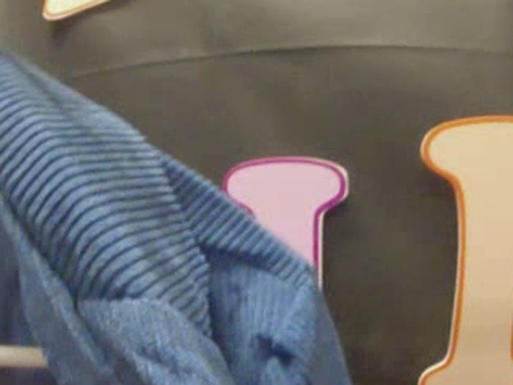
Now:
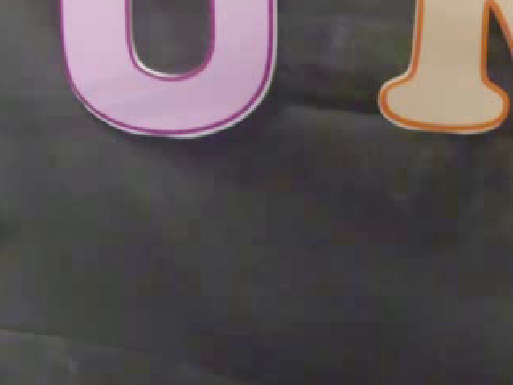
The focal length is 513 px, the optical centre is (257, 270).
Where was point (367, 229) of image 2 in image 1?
out of view
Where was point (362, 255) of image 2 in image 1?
out of view
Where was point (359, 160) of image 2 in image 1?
out of view
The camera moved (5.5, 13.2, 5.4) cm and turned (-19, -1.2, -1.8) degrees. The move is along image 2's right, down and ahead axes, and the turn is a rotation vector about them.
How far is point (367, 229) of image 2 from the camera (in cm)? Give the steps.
Same point in image 1: out of view, so can't triangulate
Depth by eye: about 48.2 cm
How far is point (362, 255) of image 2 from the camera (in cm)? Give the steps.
Same point in image 1: out of view, so can't triangulate
Depth by eye: about 49.5 cm
